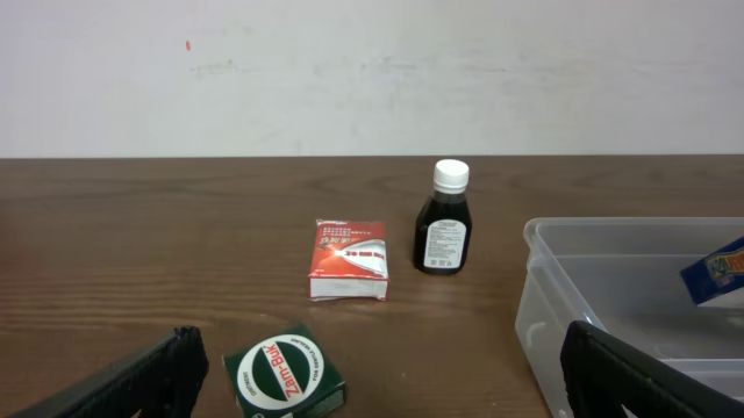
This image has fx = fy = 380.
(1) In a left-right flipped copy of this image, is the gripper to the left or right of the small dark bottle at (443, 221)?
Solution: Right.
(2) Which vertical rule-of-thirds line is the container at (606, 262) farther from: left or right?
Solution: Left.
